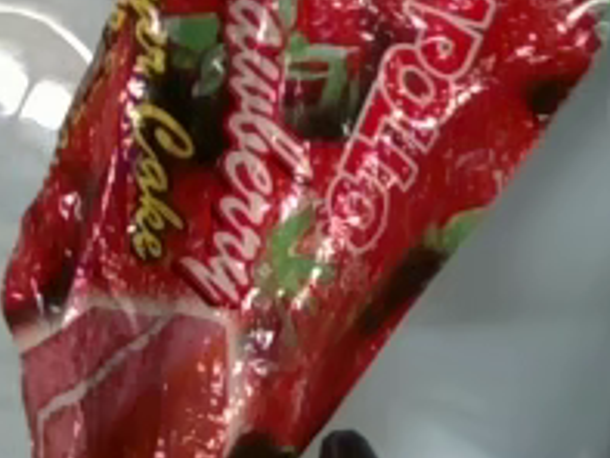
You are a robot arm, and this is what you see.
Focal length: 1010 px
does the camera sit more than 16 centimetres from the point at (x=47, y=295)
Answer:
no
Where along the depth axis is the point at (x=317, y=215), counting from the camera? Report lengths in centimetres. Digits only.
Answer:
9.4
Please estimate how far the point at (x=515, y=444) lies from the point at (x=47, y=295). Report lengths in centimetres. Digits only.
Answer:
5.2
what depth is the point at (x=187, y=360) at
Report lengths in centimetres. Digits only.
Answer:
9.9
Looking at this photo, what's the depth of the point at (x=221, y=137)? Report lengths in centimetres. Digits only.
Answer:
9.5
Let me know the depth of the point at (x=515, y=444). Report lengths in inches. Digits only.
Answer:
4.4
